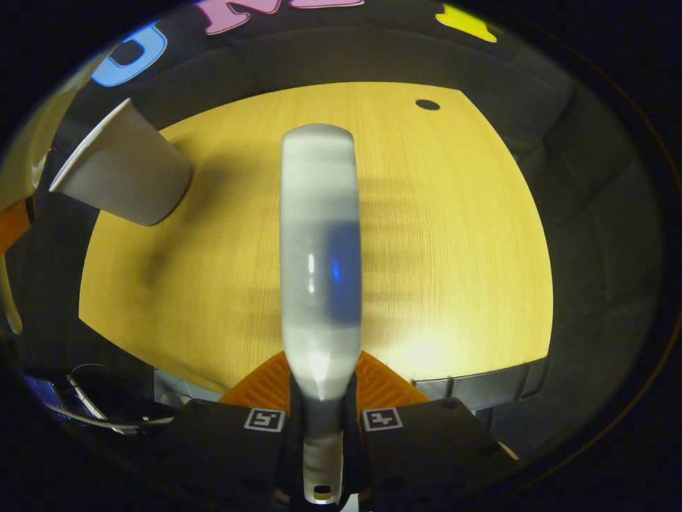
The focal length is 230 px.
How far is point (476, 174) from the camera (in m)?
0.269
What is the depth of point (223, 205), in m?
0.335
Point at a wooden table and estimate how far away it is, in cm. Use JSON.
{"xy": [464, 249], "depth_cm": 25.4}
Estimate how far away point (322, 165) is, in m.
0.094
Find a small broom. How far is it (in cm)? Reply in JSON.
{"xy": [320, 249], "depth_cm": 9.3}
